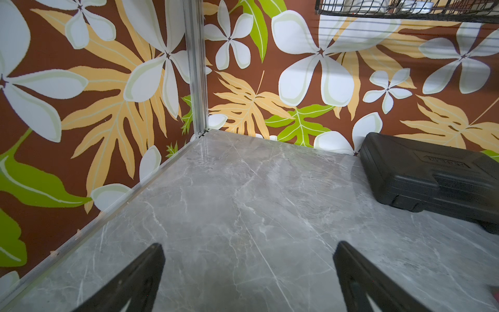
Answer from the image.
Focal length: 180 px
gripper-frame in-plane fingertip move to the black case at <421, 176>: 0.287 meters right, 0.073 meters down
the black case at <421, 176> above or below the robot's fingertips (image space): above
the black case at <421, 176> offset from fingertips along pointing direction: 0.180 meters
